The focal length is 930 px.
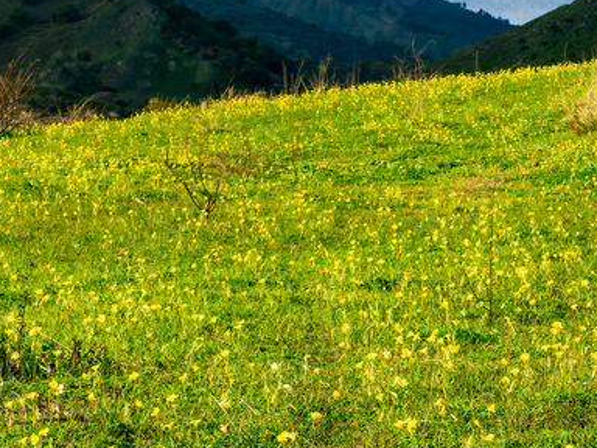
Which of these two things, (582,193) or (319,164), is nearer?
(582,193)

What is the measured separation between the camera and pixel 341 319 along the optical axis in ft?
26.9

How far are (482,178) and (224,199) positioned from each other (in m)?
4.60

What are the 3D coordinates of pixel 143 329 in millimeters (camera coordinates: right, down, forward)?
(-1293, 879, 7920)

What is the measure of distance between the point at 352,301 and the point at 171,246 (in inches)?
120

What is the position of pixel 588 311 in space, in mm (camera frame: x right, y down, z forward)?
(2616, 790, 8293)

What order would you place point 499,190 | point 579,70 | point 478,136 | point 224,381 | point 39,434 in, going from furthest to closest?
point 579,70 > point 478,136 > point 499,190 > point 224,381 > point 39,434

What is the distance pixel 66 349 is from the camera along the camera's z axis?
7.25 meters

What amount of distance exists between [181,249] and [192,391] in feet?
14.2

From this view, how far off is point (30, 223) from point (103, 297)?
3.72 metres

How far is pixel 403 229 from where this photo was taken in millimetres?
11924

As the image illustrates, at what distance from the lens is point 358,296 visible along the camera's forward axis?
8.81m

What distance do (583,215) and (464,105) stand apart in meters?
9.78

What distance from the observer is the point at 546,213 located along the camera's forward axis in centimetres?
1250

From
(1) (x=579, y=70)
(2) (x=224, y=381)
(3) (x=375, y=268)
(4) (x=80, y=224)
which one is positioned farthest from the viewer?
(1) (x=579, y=70)

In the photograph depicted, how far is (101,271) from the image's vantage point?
32.9 feet

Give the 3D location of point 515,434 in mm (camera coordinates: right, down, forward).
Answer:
(1346, 1302, 5736)

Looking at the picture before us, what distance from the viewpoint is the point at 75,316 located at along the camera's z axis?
8308 millimetres

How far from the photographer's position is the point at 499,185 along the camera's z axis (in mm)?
14794

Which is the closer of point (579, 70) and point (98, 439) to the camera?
point (98, 439)

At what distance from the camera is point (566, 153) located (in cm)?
1667

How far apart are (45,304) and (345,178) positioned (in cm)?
771

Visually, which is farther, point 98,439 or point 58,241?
point 58,241
